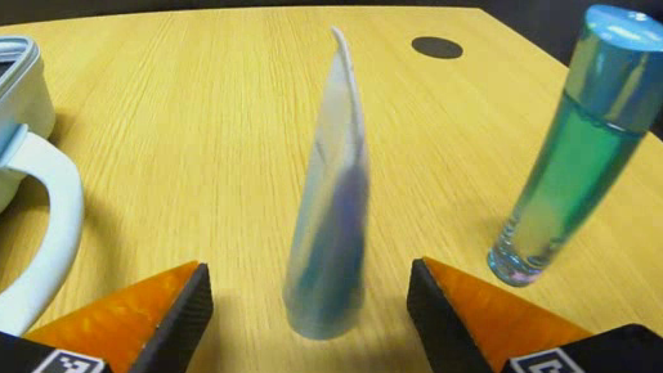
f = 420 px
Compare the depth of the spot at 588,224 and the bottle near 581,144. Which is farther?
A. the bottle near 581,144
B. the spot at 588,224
B
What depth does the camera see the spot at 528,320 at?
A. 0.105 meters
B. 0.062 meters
A
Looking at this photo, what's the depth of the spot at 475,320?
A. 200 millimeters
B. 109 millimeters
B
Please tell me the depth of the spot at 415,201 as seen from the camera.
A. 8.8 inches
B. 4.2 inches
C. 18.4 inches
A
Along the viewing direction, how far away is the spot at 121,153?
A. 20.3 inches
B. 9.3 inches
B
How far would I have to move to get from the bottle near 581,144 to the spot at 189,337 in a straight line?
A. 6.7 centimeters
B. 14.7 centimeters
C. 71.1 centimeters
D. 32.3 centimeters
B
